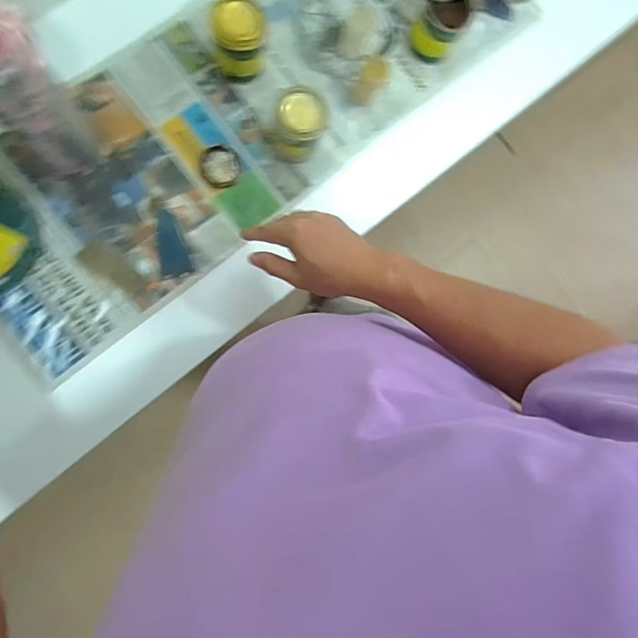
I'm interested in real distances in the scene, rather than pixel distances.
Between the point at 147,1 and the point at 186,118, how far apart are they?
23.0 centimetres

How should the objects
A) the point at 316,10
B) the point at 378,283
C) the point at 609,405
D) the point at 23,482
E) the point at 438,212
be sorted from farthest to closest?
the point at 438,212, the point at 316,10, the point at 23,482, the point at 378,283, the point at 609,405

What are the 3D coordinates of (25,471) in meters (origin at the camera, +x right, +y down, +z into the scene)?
(-0.377, 0.196, 0.525)

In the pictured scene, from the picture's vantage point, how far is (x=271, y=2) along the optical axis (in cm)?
59.4

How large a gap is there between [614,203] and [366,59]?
1535 mm

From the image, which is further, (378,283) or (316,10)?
(316,10)

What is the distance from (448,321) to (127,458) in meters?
0.466

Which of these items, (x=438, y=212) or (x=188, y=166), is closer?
(x=188, y=166)

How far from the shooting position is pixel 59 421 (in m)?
0.542

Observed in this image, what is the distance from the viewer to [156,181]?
563mm

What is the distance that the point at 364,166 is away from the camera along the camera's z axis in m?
0.633

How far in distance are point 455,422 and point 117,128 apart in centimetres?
57.8

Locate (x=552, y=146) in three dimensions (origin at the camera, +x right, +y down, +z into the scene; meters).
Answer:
(0.851, -0.629, 1.491)

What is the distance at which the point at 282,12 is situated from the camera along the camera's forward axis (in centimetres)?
59.7

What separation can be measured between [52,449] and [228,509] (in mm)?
449

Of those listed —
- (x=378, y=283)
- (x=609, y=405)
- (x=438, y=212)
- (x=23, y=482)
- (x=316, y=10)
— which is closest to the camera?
(x=609, y=405)

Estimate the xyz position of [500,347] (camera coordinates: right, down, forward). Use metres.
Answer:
(0.159, 0.025, 0.358)

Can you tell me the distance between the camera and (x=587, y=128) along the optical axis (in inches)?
60.22

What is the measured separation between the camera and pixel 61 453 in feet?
1.766

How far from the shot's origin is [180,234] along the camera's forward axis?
0.573m

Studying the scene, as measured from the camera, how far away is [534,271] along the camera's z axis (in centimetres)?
155.2

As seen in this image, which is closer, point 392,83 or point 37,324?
point 37,324

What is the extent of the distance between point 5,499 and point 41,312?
240mm
